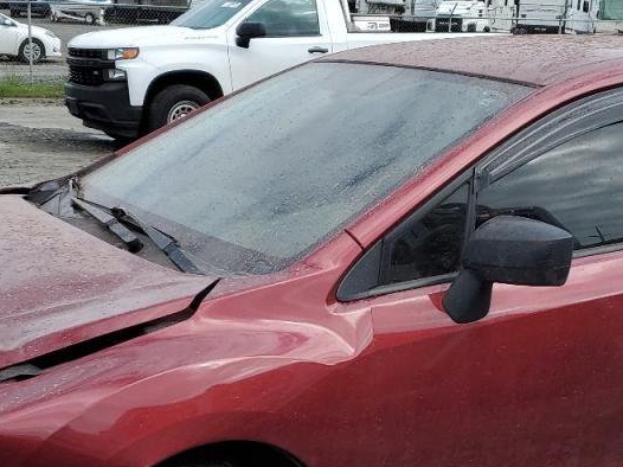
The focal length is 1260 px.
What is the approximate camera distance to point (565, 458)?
3459mm

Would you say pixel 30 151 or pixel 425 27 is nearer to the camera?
pixel 30 151

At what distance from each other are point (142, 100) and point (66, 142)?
1.76 meters

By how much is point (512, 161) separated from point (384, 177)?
14.0 inches

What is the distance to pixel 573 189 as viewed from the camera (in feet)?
11.7

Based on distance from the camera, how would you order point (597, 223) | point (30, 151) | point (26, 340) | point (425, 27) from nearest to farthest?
point (26, 340) → point (597, 223) → point (30, 151) → point (425, 27)

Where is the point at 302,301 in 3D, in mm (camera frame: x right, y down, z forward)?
(-21, 169, 3111)

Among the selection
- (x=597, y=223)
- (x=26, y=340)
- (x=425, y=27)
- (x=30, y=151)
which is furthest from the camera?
(x=425, y=27)

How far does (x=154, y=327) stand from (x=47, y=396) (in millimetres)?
329

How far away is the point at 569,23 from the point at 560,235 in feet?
139

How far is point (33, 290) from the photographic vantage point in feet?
10.4

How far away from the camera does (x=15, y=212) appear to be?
404 centimetres

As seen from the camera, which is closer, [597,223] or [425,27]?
[597,223]

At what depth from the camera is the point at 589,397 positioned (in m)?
3.45

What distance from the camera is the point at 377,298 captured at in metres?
3.18

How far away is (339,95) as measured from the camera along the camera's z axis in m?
4.06

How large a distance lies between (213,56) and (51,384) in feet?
37.8

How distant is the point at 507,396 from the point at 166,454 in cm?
99

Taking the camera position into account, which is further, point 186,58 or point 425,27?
point 425,27

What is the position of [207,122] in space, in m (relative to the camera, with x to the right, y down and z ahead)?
(-0.35, -0.38, 4.38)

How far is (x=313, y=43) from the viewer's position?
1444cm

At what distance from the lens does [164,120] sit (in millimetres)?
14027

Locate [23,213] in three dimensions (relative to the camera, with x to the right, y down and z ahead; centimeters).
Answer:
(-90, -6, 401)
